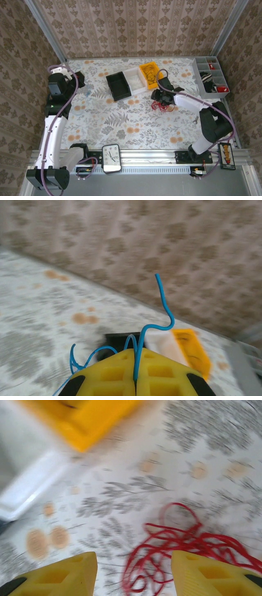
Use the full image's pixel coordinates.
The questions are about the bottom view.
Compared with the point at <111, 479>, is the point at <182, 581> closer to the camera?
Yes
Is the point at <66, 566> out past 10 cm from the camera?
No
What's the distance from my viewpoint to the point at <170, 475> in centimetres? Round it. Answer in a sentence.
The camera sees the point at <170, 475> at a depth of 15 cm.
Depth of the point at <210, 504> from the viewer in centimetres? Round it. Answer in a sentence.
The point at <210, 504> lies at roughly 14 cm from the camera.
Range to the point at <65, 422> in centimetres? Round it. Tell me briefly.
The camera depth at the point at <65, 422> is 13 cm.
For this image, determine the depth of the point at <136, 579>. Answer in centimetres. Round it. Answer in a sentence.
Along the camera's viewing axis, the point at <136, 579> is 16 cm out.
